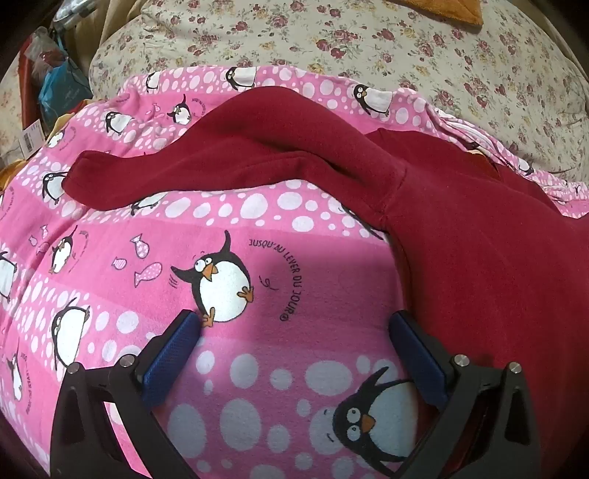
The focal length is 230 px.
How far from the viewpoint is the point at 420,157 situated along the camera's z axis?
8.11 inches

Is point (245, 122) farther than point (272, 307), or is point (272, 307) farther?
point (245, 122)

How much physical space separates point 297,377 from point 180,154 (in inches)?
9.29

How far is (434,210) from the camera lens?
0.130m

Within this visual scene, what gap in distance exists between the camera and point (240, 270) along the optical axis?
0.120m

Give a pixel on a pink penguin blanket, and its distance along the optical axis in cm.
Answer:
(110, 258), 12.4 cm

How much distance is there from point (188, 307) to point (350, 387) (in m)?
0.086

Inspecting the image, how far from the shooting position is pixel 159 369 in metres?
0.064

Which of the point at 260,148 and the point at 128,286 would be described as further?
the point at 260,148

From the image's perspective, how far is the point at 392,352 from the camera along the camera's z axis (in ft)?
0.294

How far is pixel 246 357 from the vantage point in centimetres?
8.8

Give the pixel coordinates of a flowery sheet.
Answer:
(368, 44)

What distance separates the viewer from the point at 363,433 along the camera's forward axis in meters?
0.065

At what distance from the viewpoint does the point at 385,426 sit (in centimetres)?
6.6

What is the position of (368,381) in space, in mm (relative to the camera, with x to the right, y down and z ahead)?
(31, 57, 81)

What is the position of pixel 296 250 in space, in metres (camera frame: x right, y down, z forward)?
(0.001, 0.002, 0.129)

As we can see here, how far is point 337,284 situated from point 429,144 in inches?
9.20

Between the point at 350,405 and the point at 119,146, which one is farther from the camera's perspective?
the point at 119,146

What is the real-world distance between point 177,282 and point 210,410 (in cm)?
7.1
